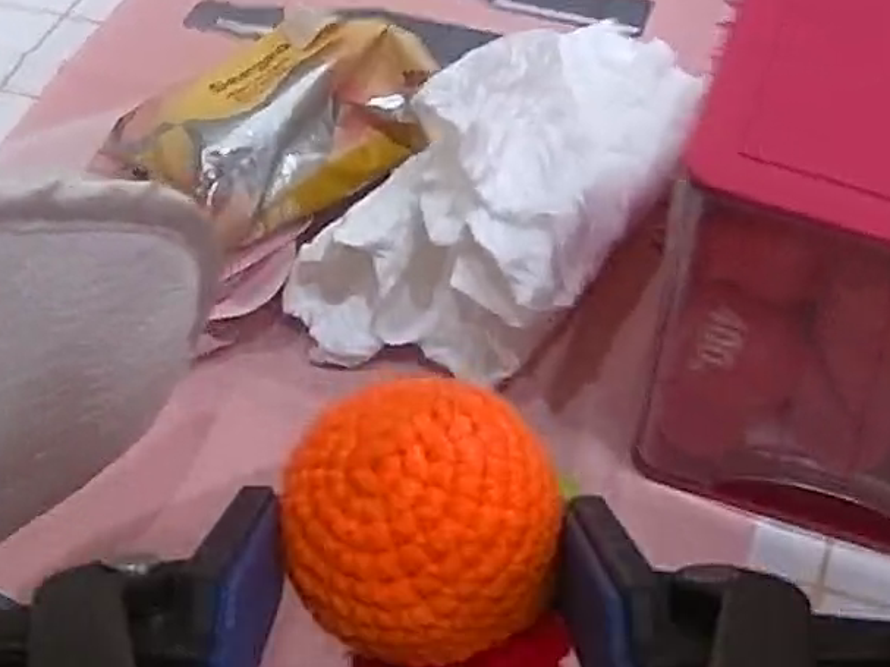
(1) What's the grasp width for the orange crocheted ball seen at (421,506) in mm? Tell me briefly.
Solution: In reality, the orange crocheted ball seen at (421,506) is 34 millimetres wide.
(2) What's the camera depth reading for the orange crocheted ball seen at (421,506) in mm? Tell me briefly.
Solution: The orange crocheted ball seen at (421,506) lies at roughly 126 millimetres from the camera.
